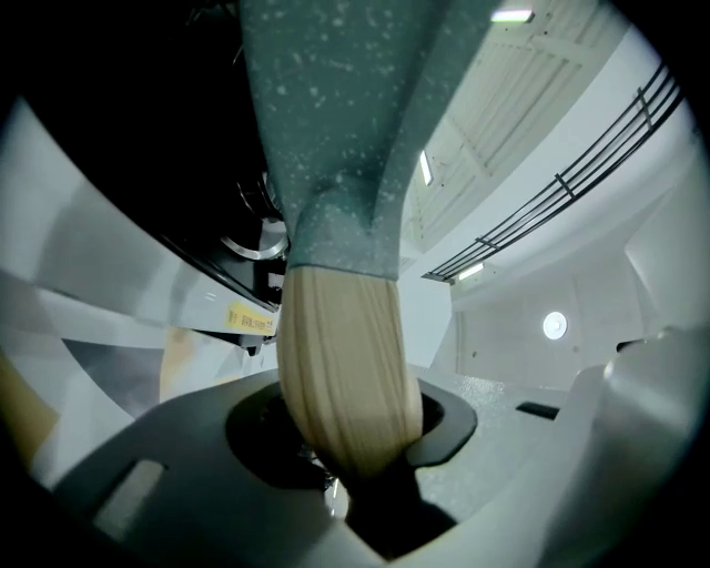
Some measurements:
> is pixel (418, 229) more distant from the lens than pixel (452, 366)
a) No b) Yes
a
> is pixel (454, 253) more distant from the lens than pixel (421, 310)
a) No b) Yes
a
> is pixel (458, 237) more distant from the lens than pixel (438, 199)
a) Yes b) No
b
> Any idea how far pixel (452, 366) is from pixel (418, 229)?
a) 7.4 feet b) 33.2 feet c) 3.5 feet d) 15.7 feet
d
